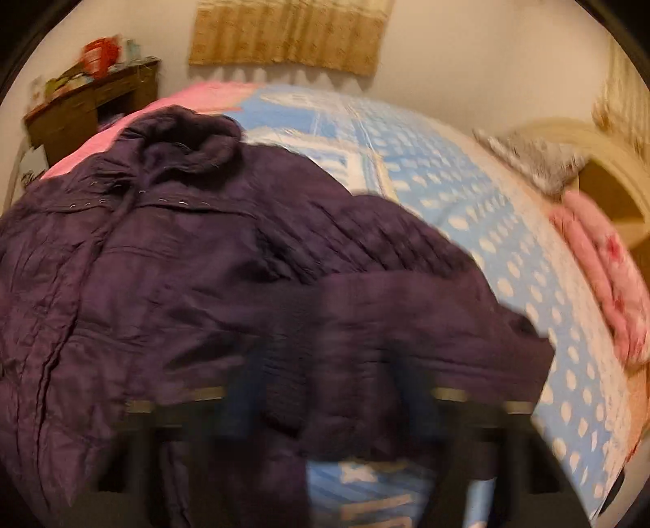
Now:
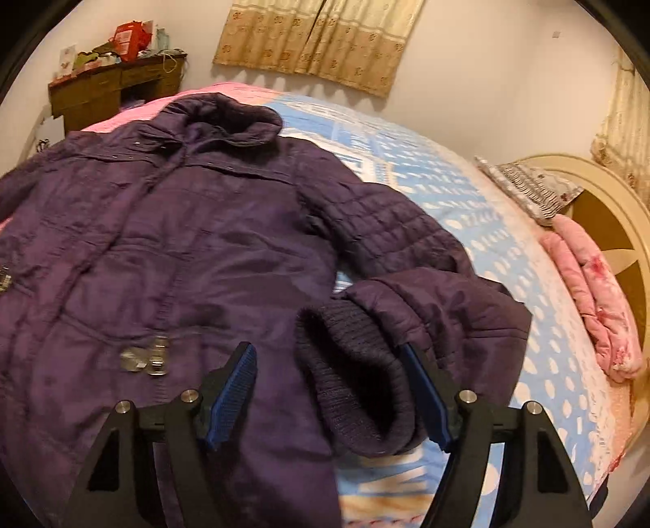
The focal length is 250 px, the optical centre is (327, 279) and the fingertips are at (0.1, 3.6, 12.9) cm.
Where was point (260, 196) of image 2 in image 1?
[216, 239]
